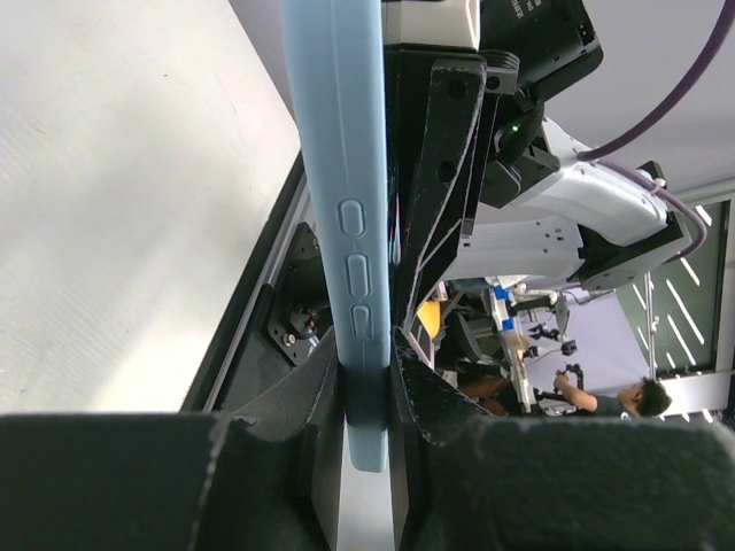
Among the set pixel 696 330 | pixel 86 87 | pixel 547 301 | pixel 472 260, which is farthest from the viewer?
pixel 696 330

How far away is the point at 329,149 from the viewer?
70mm

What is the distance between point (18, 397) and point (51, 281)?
7.1cm

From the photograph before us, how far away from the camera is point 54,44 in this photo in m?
0.320

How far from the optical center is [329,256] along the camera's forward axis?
0.283 feet

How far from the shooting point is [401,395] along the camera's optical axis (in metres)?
0.088

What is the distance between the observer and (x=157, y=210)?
376mm

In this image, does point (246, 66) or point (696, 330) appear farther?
point (696, 330)

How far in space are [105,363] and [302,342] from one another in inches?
9.92

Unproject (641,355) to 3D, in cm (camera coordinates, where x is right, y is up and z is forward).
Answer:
(236.3, -63.3, 389.4)

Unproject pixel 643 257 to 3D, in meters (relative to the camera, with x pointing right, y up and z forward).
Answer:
(0.275, 0.025, 0.449)

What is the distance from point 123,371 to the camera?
310 millimetres

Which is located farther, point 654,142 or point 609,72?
point 654,142

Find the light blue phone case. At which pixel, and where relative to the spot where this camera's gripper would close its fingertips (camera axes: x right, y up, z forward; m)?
[342, 172], offset (-0.003, 0.035, -0.076)

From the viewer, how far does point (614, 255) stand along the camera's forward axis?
46.6 centimetres

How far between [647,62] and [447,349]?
1.612 meters

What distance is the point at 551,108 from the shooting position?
0.704 m

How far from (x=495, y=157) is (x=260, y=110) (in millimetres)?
392
